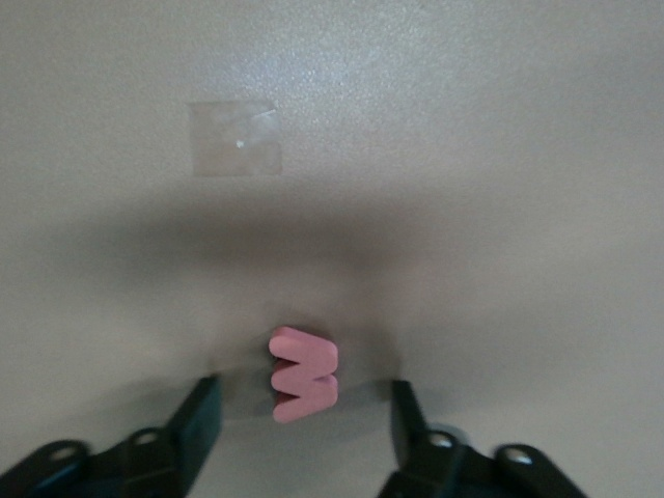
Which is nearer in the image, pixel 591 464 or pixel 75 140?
pixel 75 140

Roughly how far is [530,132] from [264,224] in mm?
95

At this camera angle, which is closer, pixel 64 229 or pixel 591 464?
pixel 64 229

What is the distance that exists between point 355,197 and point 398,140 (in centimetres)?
2.4

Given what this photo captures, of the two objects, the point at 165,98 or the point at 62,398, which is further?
the point at 62,398

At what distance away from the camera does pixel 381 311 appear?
0.480 feet

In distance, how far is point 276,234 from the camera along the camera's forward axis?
140 mm

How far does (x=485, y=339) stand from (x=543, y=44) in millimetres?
103

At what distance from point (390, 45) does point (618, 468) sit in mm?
186

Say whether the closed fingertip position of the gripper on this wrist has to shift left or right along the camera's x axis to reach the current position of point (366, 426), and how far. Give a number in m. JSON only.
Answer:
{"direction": "right", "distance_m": 0.023}

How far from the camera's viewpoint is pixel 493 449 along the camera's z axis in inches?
6.28

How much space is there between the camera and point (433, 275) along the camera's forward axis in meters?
0.144

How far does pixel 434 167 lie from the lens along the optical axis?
0.135m

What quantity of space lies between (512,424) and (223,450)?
0.114m

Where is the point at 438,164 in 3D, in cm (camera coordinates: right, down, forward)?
(3.5, -2.9, 13.5)

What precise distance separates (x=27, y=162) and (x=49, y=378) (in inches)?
3.12

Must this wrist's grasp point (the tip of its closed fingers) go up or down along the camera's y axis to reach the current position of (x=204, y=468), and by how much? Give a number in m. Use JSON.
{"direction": "down", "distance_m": 0.027}

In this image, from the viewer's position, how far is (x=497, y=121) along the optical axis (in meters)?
0.133

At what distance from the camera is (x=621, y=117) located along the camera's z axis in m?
0.133

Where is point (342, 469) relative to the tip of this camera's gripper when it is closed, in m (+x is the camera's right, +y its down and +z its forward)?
(0.014, 0.028, -0.004)

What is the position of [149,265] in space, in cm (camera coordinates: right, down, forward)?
(-6.5, 0.5, 14.1)

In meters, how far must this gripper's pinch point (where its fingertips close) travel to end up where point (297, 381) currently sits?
0.024

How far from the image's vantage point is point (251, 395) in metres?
0.153

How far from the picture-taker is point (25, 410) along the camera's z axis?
15.2cm

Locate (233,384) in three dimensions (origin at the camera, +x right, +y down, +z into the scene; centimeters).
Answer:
(-3.8, 5.1, 15.2)
